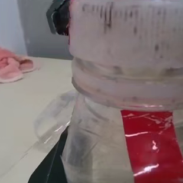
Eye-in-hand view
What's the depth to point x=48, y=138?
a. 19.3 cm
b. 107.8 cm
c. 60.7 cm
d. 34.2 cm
d. 34.2 cm

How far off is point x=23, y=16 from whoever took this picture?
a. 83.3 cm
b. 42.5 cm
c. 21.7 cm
a. 83.3 cm

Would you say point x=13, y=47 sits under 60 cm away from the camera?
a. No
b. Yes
a. No

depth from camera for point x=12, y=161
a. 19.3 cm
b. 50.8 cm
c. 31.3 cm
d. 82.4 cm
c. 31.3 cm

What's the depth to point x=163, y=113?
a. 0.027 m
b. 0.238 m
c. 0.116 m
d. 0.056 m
d. 0.056 m

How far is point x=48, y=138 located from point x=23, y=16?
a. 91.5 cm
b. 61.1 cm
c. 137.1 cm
b. 61.1 cm

